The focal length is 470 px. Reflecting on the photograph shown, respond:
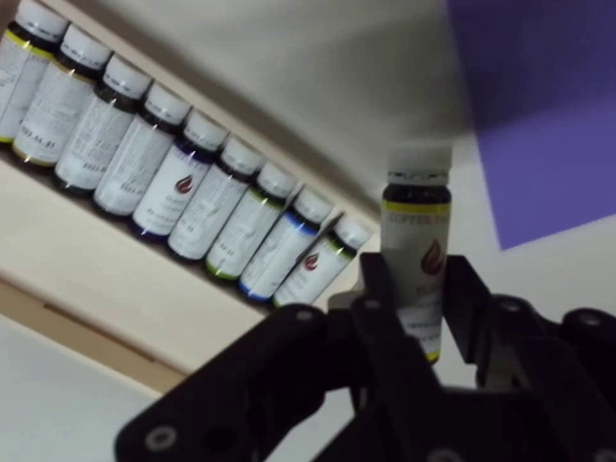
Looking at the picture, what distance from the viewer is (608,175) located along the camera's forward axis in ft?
0.945

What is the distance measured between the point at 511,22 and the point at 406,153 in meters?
0.156

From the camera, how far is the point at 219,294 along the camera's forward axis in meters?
0.289

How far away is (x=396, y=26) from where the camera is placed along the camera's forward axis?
10.20 inches

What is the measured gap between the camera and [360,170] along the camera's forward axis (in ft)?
0.945

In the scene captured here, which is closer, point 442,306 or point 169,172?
point 442,306

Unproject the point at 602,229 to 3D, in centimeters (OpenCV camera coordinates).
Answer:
(19.4, -0.1, 30.2)

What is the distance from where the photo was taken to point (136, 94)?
0.836ft

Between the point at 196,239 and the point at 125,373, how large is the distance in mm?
109

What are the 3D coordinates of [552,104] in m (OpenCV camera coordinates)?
(0.145, -0.075, 0.273)

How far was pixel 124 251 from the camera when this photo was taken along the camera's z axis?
0.303m

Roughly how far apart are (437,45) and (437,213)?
14.8 cm

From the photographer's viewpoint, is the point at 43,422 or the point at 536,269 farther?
the point at 43,422

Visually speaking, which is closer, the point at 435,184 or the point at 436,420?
the point at 436,420

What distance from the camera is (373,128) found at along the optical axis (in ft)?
0.916

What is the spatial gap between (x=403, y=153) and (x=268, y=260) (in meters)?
0.142

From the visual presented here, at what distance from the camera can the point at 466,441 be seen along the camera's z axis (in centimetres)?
7.3

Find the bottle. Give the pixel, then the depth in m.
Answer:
[415, 237], 0.157 m

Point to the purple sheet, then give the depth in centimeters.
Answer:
(591, 128), 27.8 centimeters
